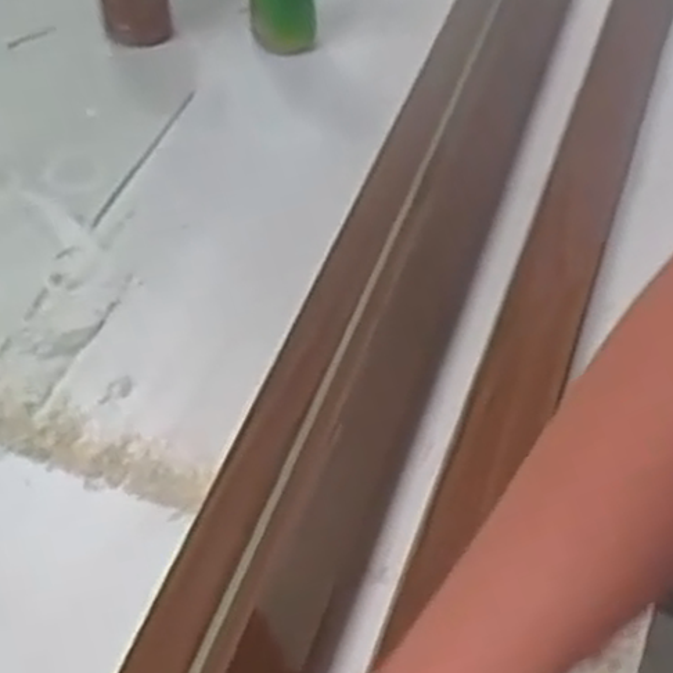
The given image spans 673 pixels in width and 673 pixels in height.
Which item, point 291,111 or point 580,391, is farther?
point 291,111

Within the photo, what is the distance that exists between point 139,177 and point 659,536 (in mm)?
591

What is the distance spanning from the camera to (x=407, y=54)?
3.150 feet

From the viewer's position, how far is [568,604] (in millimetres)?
358

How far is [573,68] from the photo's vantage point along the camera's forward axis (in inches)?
36.25

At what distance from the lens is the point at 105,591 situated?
621 millimetres

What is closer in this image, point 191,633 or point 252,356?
point 191,633

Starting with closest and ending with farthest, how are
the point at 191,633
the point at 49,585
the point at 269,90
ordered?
1. the point at 191,633
2. the point at 49,585
3. the point at 269,90

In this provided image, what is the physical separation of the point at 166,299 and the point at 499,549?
446 millimetres

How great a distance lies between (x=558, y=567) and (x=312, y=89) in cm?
64.4

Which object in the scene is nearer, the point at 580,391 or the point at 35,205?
the point at 580,391

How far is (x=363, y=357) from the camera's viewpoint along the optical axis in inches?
27.27

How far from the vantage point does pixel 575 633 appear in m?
0.358

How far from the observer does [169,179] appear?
0.841 m

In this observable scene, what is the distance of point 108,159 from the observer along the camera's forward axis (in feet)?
2.818

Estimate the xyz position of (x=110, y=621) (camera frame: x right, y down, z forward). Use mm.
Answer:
(-132, 167, 610)

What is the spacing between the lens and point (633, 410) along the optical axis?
13.94 inches

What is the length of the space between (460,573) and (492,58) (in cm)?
63.2

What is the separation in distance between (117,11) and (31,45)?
0.264 feet

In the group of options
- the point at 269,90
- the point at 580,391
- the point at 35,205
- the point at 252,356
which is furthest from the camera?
the point at 269,90

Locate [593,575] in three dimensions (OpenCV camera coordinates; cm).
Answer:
(9.1, 8.5, 35.7)

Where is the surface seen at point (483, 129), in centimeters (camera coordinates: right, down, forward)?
(12.2, -16.6, 86.0)

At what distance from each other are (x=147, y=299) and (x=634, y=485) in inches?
18.96
